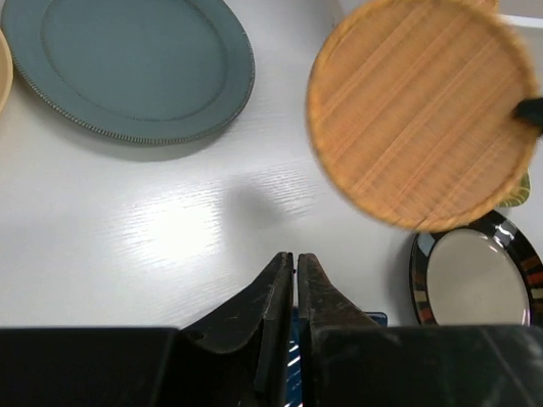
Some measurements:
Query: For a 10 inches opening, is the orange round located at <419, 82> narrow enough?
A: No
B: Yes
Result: B
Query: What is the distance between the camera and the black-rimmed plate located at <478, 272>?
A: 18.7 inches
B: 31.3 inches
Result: A
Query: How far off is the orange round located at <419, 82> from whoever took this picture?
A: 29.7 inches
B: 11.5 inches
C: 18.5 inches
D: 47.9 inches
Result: B
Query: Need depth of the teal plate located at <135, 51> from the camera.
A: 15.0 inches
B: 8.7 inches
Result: A
